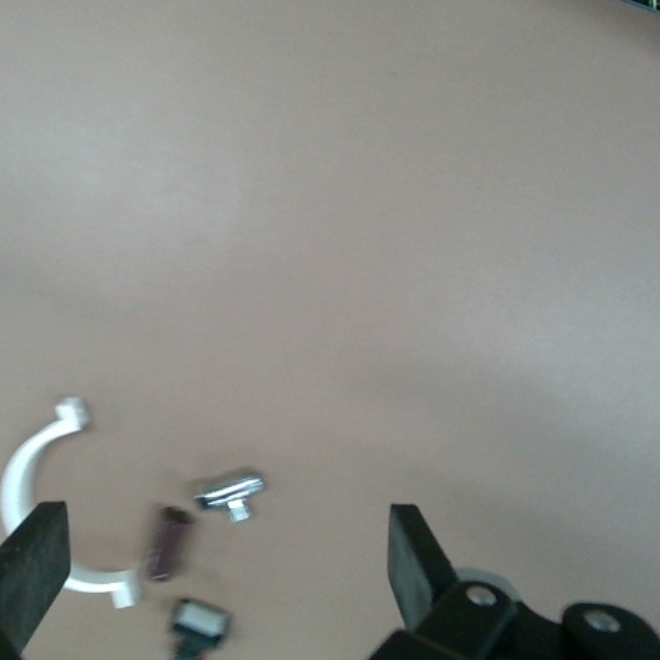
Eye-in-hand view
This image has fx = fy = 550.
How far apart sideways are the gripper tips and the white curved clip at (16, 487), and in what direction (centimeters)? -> 22.0 cm left
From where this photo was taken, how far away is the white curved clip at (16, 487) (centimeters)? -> about 50.5 cm
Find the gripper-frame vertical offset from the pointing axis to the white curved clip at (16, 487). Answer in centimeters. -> 11.6 cm down
